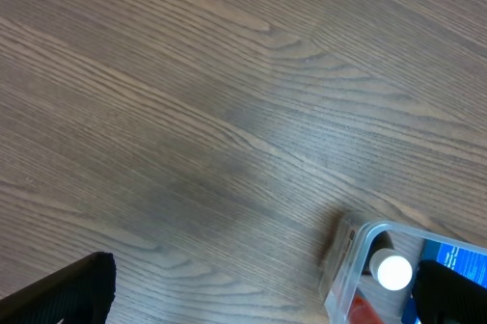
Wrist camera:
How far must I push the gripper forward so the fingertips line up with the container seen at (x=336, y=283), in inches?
5.8 inches
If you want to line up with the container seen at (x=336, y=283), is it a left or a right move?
right
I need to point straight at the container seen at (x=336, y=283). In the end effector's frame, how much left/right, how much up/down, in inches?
right 2.7 inches, down 6.5 inches
